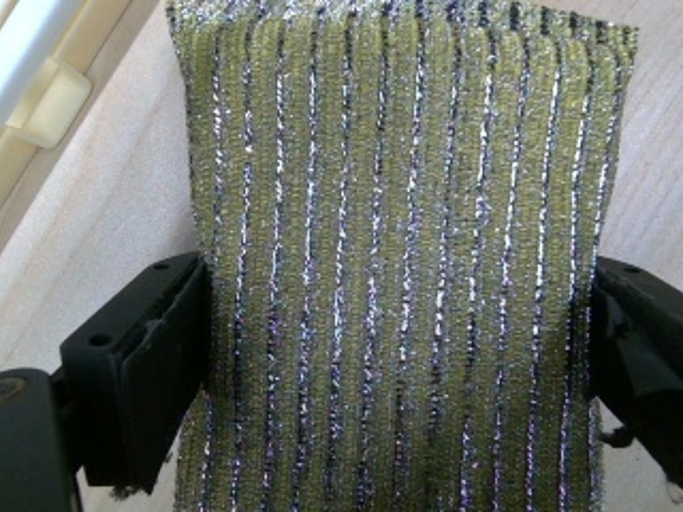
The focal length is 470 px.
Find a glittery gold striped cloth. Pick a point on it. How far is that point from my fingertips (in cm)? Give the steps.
Where the fingertips would meet: pixel (389, 286), depth ≈ 11.4 cm
Glittery gold striped cloth: pixel (404, 122), depth ≈ 7.7 cm
Ahead = object depth - fingertip depth = 7.7 - 11.4 = -3.7 cm
Right of the fingertips ≈ -0.1 cm
Down from the fingertips ≈ -3.0 cm
Straight-line distance = √(ahead² + right² + down²) = √((-3.7)² + (-0.1)² + (-3.0)²) = 4.8 cm
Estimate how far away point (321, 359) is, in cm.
8.1
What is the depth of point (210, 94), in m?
0.078
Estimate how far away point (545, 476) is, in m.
0.082
